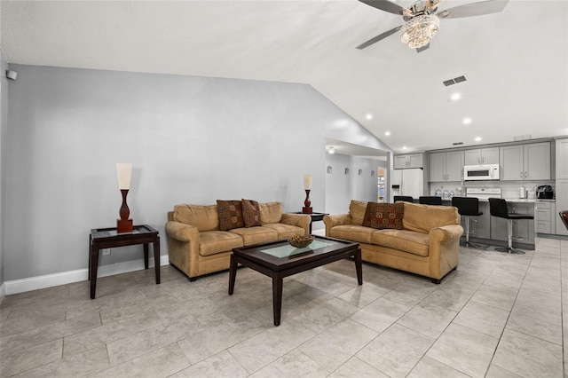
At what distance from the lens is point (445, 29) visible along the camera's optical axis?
315cm

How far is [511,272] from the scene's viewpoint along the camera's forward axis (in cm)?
327

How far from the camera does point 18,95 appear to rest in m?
2.68

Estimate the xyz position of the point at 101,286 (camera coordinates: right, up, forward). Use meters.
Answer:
(-2.01, -1.07, 2.82)

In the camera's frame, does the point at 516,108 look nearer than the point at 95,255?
No

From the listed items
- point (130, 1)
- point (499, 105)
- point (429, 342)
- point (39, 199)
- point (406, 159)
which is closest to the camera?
point (429, 342)

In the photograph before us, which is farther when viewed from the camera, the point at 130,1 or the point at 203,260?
the point at 203,260

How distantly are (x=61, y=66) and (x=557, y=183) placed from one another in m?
8.92

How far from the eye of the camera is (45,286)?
2.79m

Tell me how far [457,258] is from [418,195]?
187 inches

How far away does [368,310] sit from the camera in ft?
7.38

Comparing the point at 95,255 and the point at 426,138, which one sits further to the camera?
the point at 426,138

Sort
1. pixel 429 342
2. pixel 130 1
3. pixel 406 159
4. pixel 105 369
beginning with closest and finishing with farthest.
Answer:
1. pixel 105 369
2. pixel 429 342
3. pixel 130 1
4. pixel 406 159

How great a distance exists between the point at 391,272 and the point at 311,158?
2.83 metres

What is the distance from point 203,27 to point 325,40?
5.13 feet

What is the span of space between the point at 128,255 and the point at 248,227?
1.58 m

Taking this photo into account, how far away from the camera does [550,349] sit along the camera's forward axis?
1.73 meters

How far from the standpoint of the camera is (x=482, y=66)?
3768 mm

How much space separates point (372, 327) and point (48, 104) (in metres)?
3.94

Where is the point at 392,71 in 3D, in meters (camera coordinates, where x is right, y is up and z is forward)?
(1.81, 1.96, 4.26)

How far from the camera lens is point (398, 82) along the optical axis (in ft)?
14.8

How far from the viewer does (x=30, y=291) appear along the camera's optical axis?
8.84 feet

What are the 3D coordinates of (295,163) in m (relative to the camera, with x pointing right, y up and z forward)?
(0.24, 0.50, 5.09)
